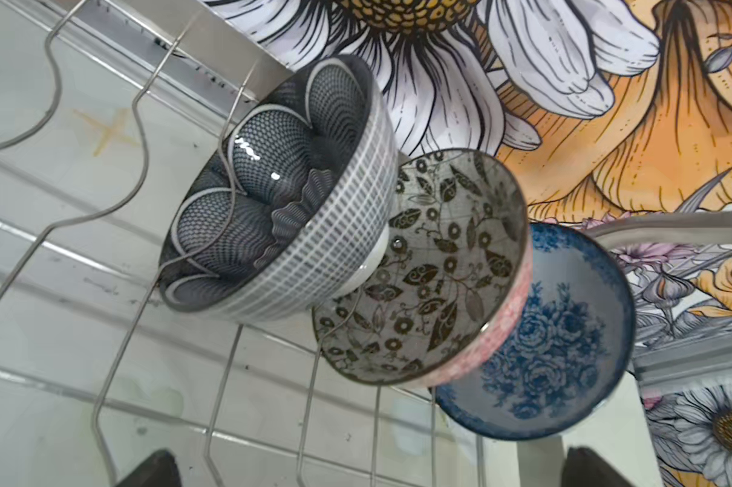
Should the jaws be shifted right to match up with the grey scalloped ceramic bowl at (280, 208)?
nope
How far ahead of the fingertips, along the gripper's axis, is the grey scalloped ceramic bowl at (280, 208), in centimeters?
13.5
